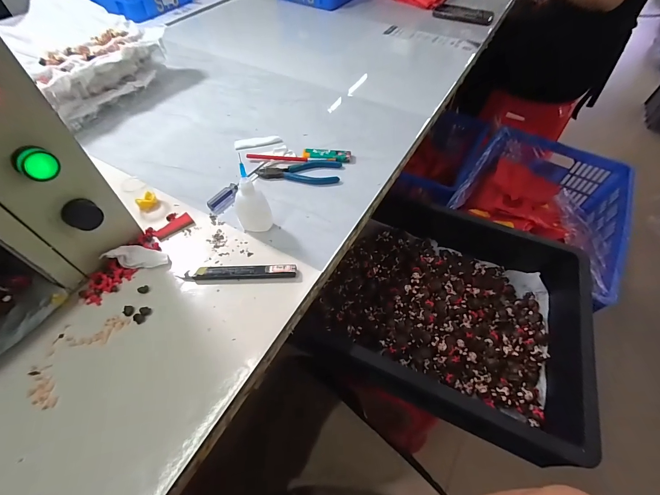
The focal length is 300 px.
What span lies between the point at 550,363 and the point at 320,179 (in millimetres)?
540

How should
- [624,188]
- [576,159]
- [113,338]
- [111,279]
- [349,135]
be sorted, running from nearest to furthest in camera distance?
[113,338]
[111,279]
[349,135]
[624,188]
[576,159]

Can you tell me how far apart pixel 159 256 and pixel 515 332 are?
629 mm

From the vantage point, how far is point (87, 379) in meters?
0.298

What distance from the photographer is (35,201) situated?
28.9 centimetres

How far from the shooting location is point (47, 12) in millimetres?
584

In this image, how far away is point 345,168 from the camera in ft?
1.595

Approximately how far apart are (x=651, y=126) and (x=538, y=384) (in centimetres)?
225.7

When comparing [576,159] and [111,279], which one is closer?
[111,279]

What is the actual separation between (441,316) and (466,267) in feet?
0.481

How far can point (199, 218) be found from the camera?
0.419 m

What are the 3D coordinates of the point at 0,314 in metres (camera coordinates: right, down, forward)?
(-0.341, 0.069, 0.313)

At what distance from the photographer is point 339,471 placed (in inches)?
16.63

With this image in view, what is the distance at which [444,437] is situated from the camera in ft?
2.824

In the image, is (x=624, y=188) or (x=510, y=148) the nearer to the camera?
(x=624, y=188)

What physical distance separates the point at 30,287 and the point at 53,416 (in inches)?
5.85

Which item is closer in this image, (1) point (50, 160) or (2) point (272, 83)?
(1) point (50, 160)

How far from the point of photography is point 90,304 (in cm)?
33.9

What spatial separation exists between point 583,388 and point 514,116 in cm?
130.8

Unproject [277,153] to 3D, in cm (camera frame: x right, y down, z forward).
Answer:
(-8.7, -15.4, 49.9)

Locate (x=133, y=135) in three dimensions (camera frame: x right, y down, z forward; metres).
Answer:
(-0.348, -0.197, 0.536)

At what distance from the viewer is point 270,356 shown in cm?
32.2

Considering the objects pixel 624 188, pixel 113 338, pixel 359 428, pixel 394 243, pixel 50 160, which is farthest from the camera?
pixel 624 188
